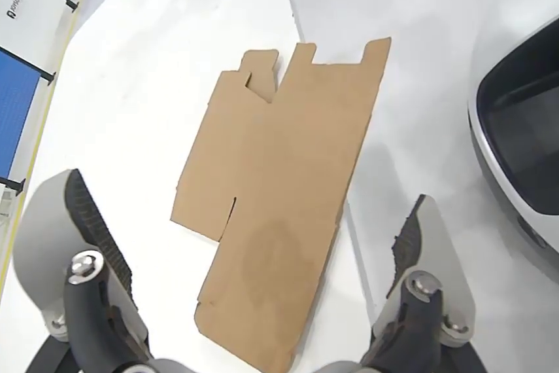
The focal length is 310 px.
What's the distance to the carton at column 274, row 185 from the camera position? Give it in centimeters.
roughly 23.0 cm
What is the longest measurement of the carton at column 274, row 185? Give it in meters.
roughly 0.239 m
